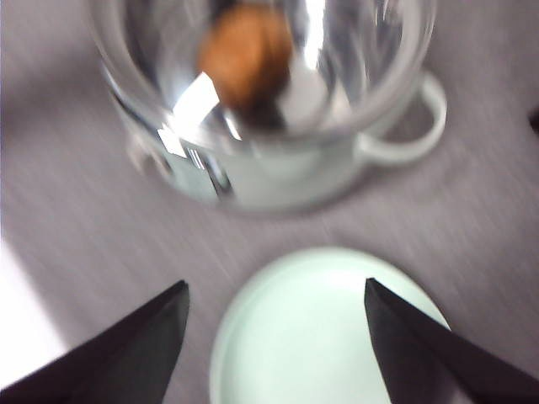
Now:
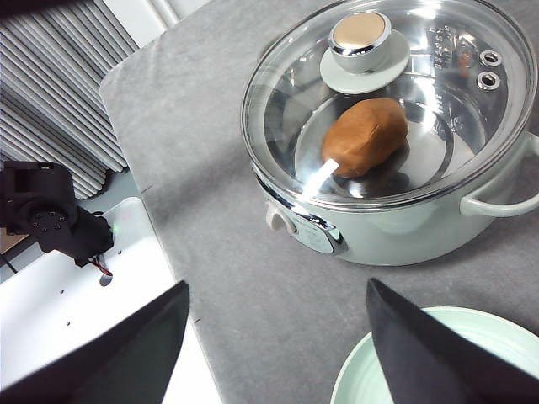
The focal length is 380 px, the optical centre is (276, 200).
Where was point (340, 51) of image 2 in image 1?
out of view
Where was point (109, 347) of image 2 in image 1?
on the gripper
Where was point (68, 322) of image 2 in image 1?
out of view
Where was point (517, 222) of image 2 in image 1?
[386, 165]
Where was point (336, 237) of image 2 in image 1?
[223, 184]
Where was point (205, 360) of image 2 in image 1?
[47, 330]
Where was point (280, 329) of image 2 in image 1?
[147, 285]
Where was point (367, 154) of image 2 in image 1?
[254, 84]
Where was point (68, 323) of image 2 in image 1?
out of view
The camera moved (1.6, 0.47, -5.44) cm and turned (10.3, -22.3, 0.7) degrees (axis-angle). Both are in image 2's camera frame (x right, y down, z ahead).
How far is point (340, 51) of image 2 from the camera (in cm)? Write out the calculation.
Same point in image 1: out of view, so can't triangulate
Depth by eye ≈ 28.5 cm
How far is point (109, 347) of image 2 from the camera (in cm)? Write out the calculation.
Same point in image 1: it moves with the camera, so can't triangulate
Depth by eye ≈ 8.3 cm
